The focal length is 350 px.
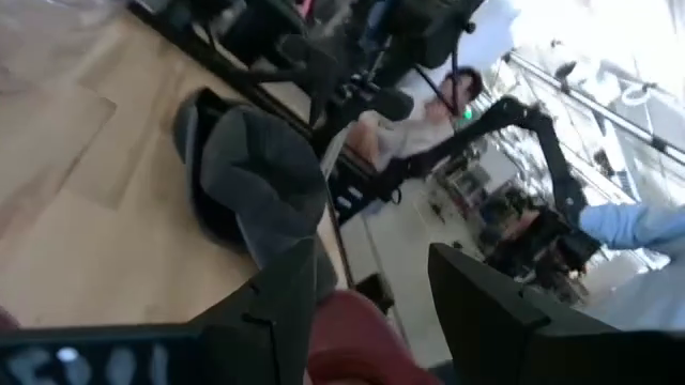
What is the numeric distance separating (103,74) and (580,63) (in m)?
4.168

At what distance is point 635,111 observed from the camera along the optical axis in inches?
127.11

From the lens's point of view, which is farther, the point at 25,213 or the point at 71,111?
the point at 71,111

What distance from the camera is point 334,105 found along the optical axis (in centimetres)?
49.2

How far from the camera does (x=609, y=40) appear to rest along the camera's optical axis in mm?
3190

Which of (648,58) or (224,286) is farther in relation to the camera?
(648,58)

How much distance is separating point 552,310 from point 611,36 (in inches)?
165.71

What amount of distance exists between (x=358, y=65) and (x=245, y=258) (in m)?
0.278

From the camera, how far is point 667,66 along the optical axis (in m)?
2.999

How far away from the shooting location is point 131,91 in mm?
330

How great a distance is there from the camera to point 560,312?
6.4 centimetres

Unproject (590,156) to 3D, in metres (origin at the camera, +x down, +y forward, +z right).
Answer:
(-0.400, 3.505, 2.500)

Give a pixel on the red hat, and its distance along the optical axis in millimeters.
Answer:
[353, 340], 349 millimeters

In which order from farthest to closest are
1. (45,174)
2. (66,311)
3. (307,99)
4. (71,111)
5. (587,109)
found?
(587,109) → (307,99) → (71,111) → (45,174) → (66,311)

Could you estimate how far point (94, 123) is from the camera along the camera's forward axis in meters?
0.279

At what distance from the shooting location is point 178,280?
25.8cm

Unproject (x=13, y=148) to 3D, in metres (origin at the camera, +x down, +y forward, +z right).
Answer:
(-0.031, 0.222, -0.215)

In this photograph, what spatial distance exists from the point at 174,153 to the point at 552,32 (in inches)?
162.73
